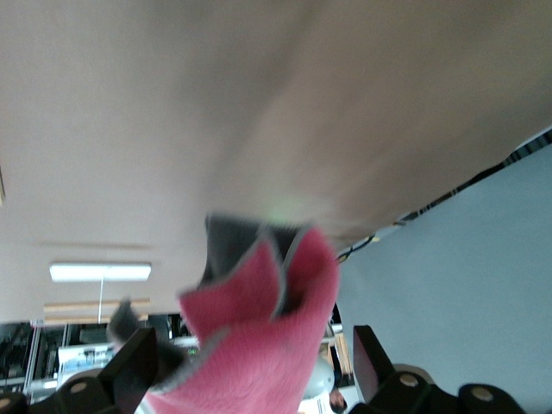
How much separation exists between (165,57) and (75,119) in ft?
0.500

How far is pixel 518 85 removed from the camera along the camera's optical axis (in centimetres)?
48.3

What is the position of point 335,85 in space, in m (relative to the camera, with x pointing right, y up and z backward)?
(0.075, 0.158, -0.430)

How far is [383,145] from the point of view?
1.861 ft

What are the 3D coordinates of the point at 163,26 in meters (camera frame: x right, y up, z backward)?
(-0.114, 0.181, -0.328)

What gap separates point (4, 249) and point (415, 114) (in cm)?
84.7

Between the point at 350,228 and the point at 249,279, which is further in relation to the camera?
the point at 350,228

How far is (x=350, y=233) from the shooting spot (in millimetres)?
933

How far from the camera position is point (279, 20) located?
1.117ft

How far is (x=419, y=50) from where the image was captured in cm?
40.0

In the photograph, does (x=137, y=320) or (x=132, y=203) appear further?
(x=132, y=203)

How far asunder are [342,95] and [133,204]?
0.421 metres

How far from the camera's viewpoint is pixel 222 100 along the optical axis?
42.6 cm

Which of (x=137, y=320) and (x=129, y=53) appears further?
(x=129, y=53)

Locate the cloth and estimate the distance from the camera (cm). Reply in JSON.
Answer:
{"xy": [259, 336], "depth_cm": 15.2}

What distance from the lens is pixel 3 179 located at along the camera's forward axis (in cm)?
49.8

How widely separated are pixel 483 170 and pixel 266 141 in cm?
50.2

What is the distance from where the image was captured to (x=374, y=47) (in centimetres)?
38.7
